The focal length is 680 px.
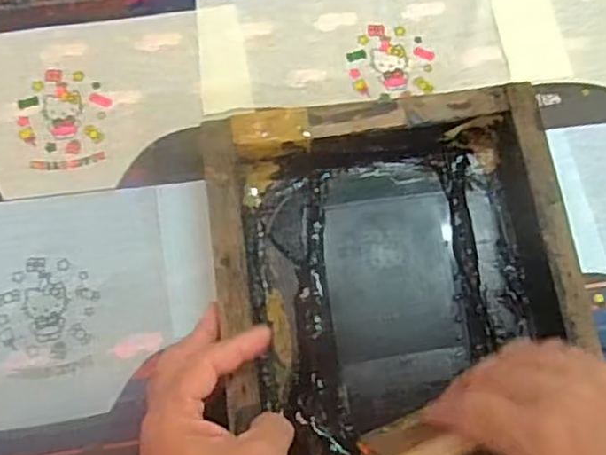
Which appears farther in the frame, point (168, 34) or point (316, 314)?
point (168, 34)

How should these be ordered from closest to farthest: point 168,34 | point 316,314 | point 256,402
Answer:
point 256,402, point 316,314, point 168,34

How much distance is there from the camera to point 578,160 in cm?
54.6

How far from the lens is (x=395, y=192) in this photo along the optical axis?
0.53 metres

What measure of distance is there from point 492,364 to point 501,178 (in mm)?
209

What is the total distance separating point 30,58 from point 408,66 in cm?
31.4

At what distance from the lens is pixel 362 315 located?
1.633ft

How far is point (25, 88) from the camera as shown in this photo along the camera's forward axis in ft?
1.85

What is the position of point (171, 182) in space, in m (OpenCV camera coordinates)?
(-0.101, -0.035, 0.529)

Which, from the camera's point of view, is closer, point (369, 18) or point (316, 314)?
point (316, 314)

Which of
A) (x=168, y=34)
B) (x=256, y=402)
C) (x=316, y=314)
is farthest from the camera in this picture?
(x=168, y=34)

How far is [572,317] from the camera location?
457 millimetres

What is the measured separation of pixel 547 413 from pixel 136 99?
39.8 cm

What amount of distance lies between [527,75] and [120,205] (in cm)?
34.9

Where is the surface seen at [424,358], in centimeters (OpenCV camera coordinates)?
(8.8, 9.5, 49.0)

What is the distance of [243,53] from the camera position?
57.7 cm

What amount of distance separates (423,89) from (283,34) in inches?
5.03

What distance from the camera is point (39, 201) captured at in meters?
0.53

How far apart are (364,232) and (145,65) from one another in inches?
9.05

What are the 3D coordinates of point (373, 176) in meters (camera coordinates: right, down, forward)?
(0.055, -0.039, 0.536)

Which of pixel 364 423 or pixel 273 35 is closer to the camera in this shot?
pixel 364 423

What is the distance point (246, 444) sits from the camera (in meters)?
0.39

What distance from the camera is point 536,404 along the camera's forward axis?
1.062 ft
